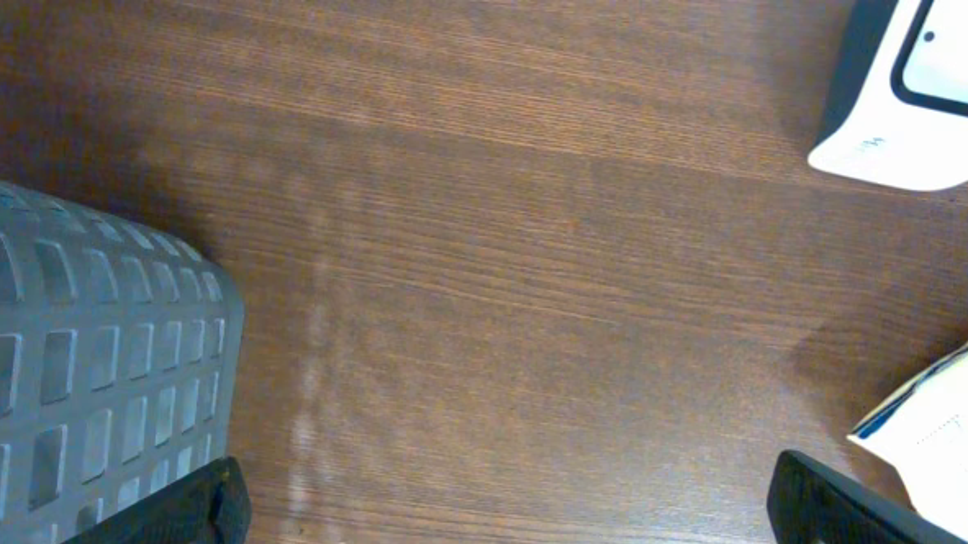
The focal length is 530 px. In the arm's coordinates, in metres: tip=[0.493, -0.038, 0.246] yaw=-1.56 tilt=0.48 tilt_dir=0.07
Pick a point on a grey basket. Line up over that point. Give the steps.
Grey basket: at (115, 312)
Where the gripper would land: (523, 357)
Offset right in the picture: about -0.161 m
Offset up in the picture: about 0.028 m
Picture right, in the arm's axes = (cos(yaw), sin(yaw)) = (cos(-1.56), sin(-1.56)) = (0.011, -1.000)
Picture up, in the arm's axes = (-sin(yaw), cos(yaw)) = (1.000, 0.011)
Move = offset right * picture right + offset up * picture up = -0.161 * (0.011, -1.000) + 0.028 * (1.000, 0.011) = (0.026, 0.161) m
Target = tip + move = (0.493, -0.038) + (0.026, 0.161) = (0.519, 0.123) m
Length of the move = sqrt(0.026^2 + 0.161^2) = 0.163 m
Lined up to begin with (within 0.02 m)? 0.163 >= 0.02, so no
